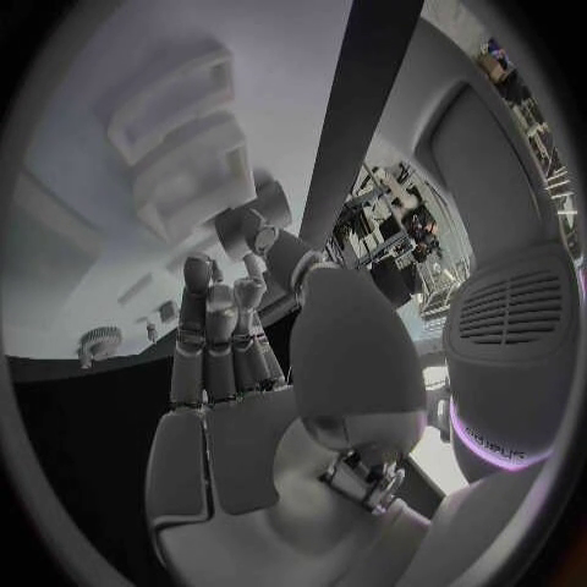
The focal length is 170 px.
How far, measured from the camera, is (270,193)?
11.6 cm

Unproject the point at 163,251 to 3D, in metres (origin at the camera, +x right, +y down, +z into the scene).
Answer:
(-0.106, -0.028, 0.113)

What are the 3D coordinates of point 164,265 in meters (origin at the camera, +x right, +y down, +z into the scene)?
(-0.117, -0.020, 0.127)

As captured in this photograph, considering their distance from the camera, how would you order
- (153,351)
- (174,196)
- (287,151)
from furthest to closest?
(153,351)
(287,151)
(174,196)

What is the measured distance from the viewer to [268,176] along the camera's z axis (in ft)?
0.390

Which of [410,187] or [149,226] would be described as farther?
[410,187]

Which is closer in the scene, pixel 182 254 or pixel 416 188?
pixel 182 254

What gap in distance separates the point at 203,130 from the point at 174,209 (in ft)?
0.118

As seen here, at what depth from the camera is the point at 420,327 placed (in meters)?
2.912

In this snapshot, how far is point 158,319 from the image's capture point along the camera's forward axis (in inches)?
7.79

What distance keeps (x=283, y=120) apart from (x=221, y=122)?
0.132 ft

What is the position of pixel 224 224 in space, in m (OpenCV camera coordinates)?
(-0.049, -0.042, 0.115)

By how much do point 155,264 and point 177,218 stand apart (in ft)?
0.267

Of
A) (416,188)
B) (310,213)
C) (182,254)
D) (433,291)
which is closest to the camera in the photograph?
(182,254)

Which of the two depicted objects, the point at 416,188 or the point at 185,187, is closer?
the point at 185,187

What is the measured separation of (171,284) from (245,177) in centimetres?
14.3

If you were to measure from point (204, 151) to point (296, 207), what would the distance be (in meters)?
0.126

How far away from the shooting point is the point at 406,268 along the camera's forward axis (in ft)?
9.264

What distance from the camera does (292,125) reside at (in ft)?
0.293

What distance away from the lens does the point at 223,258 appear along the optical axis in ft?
0.579

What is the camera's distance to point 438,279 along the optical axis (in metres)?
2.585

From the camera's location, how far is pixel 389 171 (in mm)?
1785
